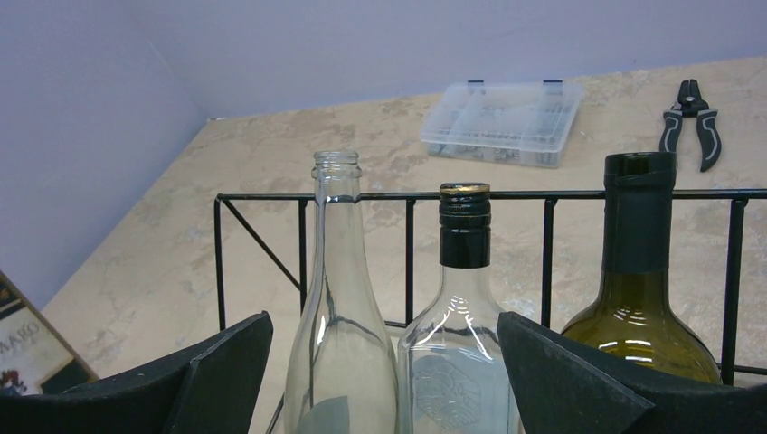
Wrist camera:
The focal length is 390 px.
Tell me how far the end effector's fingertips are from the bottle at (629, 325). Use centimetres. Roughly is fine. Say it as you would aloud. -> thirteen centimetres
In the left-right direction, how far is the rack at (739, 196) from the fingers (centimetres)? Roughly is fine. Say it as you would aloud. -> right: seventeen centimetres
How far must I push the gripper forward so the fingertips line up with the rack at (739, 196) (centimetres)? Roughly is fine. Say it as you would aloud. -> six centimetres
